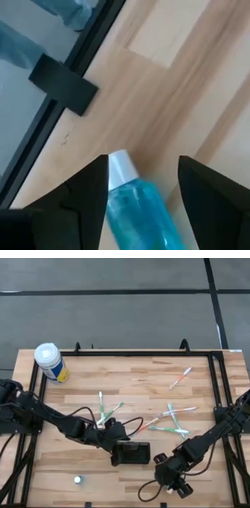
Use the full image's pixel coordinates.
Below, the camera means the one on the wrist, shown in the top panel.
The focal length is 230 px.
**Question:** What left/right and up/down correction puts the blue tube seen at (136, 208) dead ahead of the jaws, in millimeters?
**Answer:** Roughly 3 mm left and 30 mm down.

**Question:** Estimate the distance between the camera and the blue tube seen at (136, 208). Report lengths in millimeters.
**Answer:** Maybe 124 mm.

